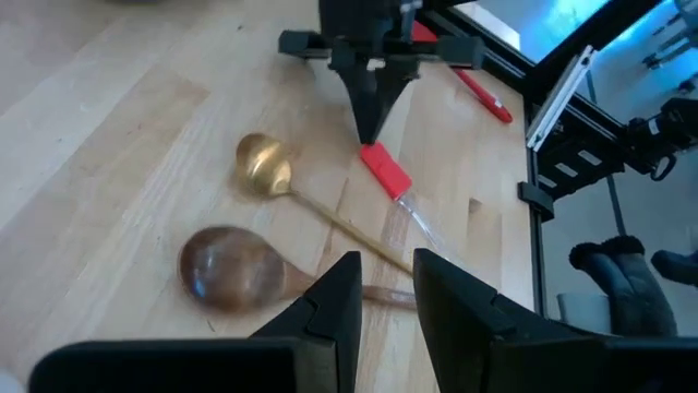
**Question:** How much do I need to move up or down, in my own frame, to center the gripper on the brown wooden spoon at pixel (238, 276)? I need it in centimeters. Return JSON. Positive means down.
**Answer:** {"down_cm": 6.8}

**Question:** Robot, how far forward along the approach axis is the brown wooden spoon at pixel (238, 276) from your fingertips? I need it in centimeters. Return JSON.
**Answer:** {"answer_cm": 9.9}

**Question:** Tell me whether the brown wooden spoon at pixel (238, 276) is left or right of the end effector. Return JSON.
**Answer:** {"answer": "left"}

